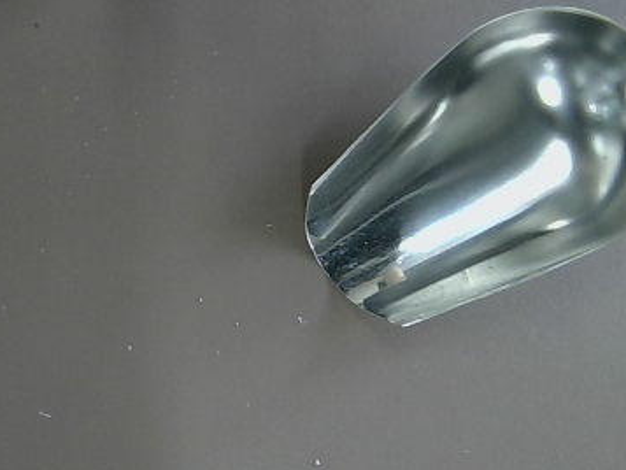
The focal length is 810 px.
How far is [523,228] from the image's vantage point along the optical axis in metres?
0.338

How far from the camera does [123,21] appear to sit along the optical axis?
0.342 meters

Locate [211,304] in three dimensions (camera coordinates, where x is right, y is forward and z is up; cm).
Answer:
(-4.4, 34.9, -3.0)

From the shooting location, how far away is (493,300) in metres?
0.361

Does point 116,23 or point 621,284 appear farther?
point 621,284

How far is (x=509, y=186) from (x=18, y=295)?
0.212m

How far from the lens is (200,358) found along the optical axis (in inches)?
13.77

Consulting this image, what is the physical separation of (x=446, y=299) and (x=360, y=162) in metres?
0.068

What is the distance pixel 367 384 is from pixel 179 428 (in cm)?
8.4

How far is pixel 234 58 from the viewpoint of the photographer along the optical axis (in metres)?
0.347

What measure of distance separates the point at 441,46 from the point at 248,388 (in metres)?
0.170

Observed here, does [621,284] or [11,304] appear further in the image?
[621,284]

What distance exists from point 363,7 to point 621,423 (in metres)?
0.212

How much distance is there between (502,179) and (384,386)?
10.1 centimetres

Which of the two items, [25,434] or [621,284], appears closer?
[25,434]

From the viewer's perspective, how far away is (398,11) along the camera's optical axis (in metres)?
0.353

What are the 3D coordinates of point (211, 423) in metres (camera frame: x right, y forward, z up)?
(-0.044, 0.351, -0.082)

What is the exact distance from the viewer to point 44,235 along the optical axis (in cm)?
34.2

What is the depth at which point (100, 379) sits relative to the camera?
1.134 feet

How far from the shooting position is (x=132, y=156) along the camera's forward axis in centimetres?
34.4

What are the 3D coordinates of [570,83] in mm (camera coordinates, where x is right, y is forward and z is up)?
(101, 331, 60)
